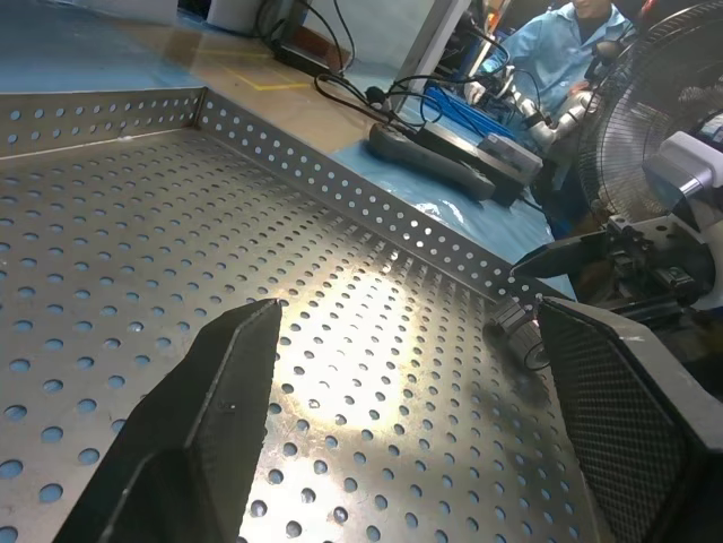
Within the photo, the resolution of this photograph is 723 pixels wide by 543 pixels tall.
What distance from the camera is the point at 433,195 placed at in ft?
1.94

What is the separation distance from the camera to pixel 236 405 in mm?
74

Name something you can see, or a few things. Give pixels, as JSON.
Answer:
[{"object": "fan", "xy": [667, 78]}]

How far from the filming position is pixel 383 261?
0.36 meters

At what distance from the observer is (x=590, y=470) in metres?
0.08

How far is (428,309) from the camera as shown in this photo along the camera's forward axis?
0.34 metres

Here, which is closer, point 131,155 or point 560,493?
point 560,493

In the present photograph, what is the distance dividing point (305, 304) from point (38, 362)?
13.8cm

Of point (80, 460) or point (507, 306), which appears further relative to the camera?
point (507, 306)

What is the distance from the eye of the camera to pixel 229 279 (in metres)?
0.25

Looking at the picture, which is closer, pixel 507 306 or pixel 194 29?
pixel 507 306

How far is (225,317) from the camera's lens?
0.09 m

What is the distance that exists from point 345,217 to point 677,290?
0.842 ft

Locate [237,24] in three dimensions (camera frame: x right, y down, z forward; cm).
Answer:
(-24.0, -49.0, 85.5)

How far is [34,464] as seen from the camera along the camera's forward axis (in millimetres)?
133

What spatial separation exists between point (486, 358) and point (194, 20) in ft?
2.68

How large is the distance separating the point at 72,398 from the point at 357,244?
0.24 meters

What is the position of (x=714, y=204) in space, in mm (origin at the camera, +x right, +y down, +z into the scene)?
(208, -41, 255)
